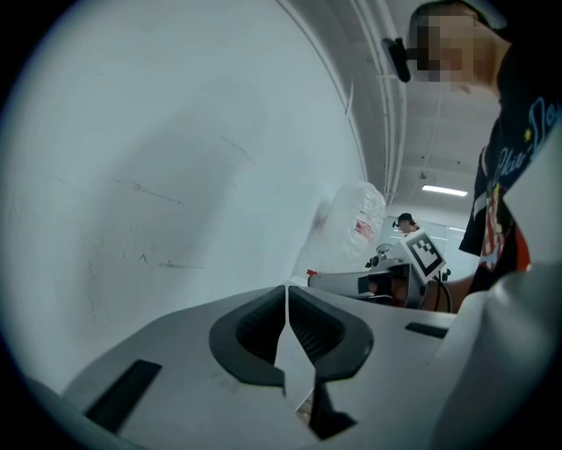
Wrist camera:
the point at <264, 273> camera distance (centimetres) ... 44.2
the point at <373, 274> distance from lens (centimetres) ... 14.0
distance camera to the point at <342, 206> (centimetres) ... 50.6
